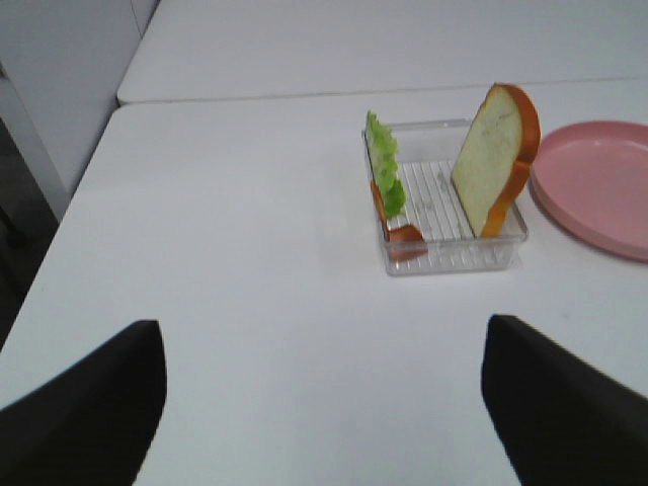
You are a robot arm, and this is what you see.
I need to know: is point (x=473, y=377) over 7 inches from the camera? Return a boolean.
true
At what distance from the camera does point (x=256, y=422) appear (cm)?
I'd say 39.1 centimeters.
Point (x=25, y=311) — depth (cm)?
Roughly 47.2 centimeters from the viewpoint.
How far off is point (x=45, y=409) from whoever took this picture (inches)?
Close to 3.1 inches.
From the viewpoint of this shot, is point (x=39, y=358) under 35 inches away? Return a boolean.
true
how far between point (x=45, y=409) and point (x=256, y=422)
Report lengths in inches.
13.3 inches or so.
